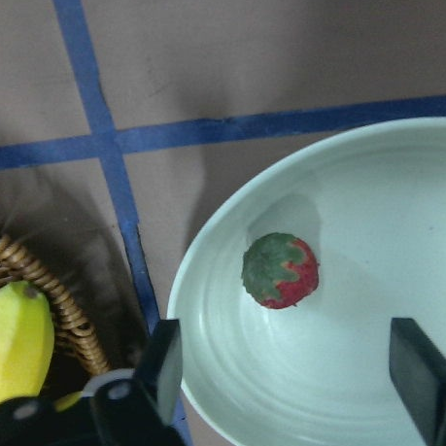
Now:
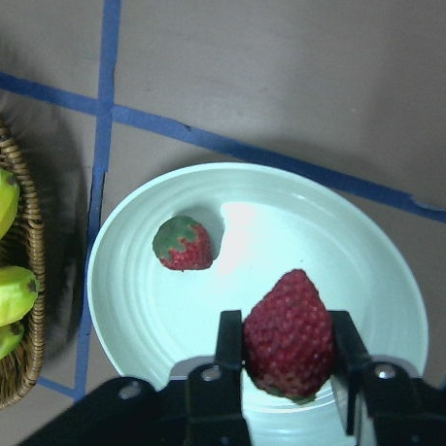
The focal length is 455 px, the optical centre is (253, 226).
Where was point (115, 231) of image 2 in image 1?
[187, 293]
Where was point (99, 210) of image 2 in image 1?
[146, 273]
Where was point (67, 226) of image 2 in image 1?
[112, 308]
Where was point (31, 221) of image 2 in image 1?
[76, 329]
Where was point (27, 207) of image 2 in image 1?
[64, 314]
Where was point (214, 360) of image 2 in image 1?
on the gripper
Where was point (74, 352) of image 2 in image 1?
hidden
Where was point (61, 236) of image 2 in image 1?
[110, 324]
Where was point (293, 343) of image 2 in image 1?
out of view
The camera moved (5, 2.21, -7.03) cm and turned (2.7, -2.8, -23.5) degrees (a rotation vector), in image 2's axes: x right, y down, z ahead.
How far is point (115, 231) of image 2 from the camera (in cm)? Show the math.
Same point in image 1: (187, 293)
Lens distortion: small
With the camera's turn undone = (187, 293) rotated by (-2.7, 2.8, 23.5) degrees = (183, 286)
Disparity in x = 183 - 115 = 68 px
Pixels from centre = 183 - 253 = -70 px
Depth = (focal length * move right - pixels from centre * move ahead) / disparity = (455 * 5 - (-70) * (-7.03)) / 68 = (2275 - 492.1) / 68 = 1782.9 / 68 = 26.2 cm
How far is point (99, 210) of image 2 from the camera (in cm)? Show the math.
Same point in image 1: (146, 273)
Lens distortion: small
With the camera's turn undone = (146, 273) rotated by (-2.7, 2.8, 23.5) degrees = (154, 252)
Disparity in x = 154 - 99 = 55 px
Pixels from centre = 154 - 253 = -99 px
Depth = (focal length * move right - pixels from centre * move ahead) / disparity = (455 * 5 - (-99) * (-7.03)) / 55 = (2275 - 695.97) / 55 = 1579.03 / 55 = 28.7 cm
